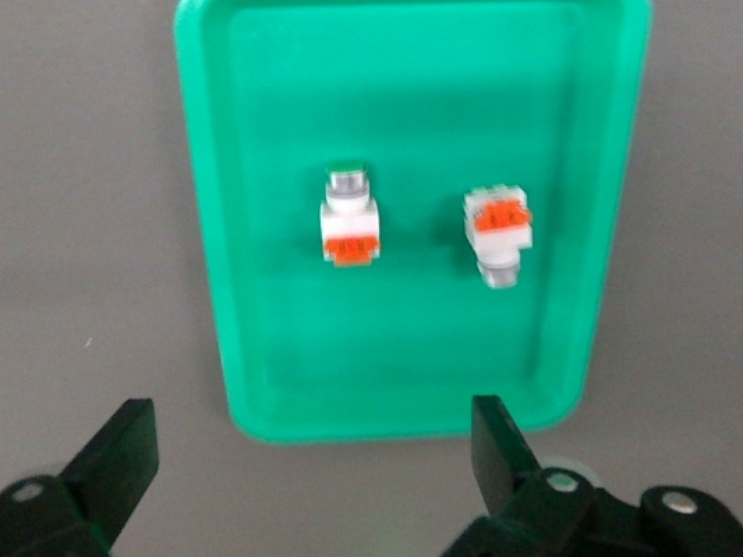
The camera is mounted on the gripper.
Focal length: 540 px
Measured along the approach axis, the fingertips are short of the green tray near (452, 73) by 183 mm.
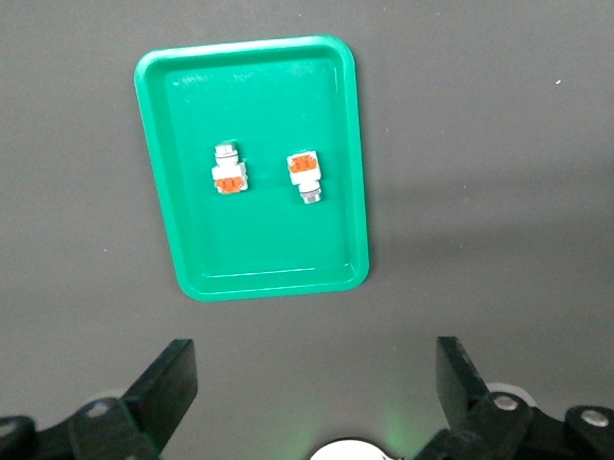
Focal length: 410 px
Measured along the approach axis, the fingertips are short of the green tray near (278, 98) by 376 mm.
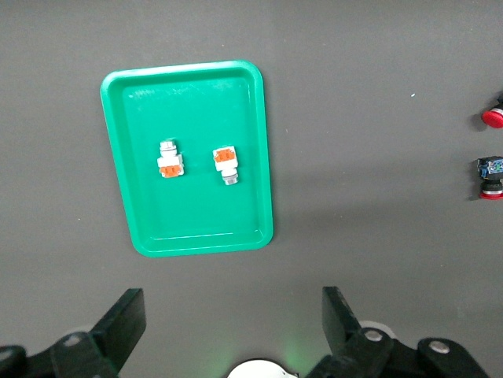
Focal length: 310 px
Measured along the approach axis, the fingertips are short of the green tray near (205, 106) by 378 mm.
